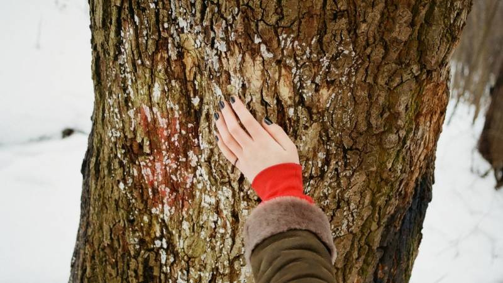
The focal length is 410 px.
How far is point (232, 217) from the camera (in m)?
0.729
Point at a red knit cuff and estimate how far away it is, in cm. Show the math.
Pixel: (280, 182)
Edges: (251, 183), (302, 181)
Size in the image = √((302 - 251)² + (183 - 181)²) = 51 px
True size ≈ 7.5 cm
Depth = focal length × true size / size in the image = 410 × 7.5 / 51 = 60.3 cm
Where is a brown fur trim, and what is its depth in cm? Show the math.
Pixel: (285, 221)
Edges: (244, 224), (327, 221)
Size in the image = √((327 - 244)² + (224 - 221)²) = 83 px
True size ≈ 12.0 cm
Depth = focal length × true size / size in the image = 410 × 12.0 / 83 = 59.3 cm
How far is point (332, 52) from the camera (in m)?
0.612
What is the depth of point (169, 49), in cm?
66.4
